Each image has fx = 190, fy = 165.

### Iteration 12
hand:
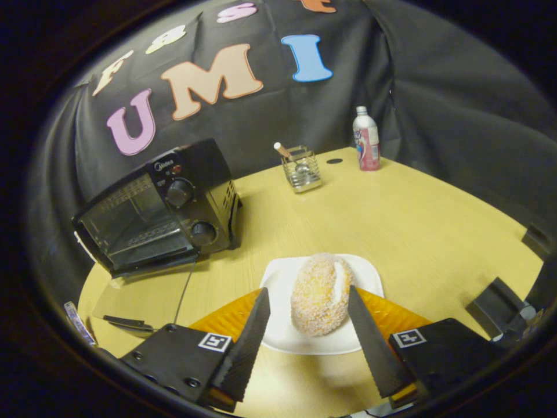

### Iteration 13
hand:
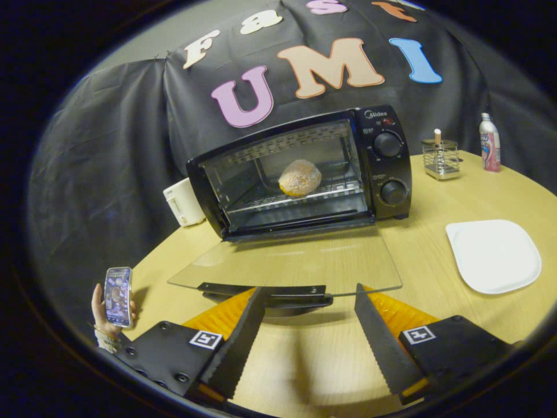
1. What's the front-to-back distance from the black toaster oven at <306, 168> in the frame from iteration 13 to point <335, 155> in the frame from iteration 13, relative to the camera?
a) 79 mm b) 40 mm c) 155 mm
c)
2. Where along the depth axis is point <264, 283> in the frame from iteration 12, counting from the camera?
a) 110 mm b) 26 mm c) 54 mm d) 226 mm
d)
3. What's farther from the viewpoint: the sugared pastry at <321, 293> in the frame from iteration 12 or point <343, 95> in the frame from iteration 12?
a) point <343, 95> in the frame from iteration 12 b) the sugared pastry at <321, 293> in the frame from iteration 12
a)
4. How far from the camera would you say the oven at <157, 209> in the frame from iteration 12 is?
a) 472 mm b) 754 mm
a)
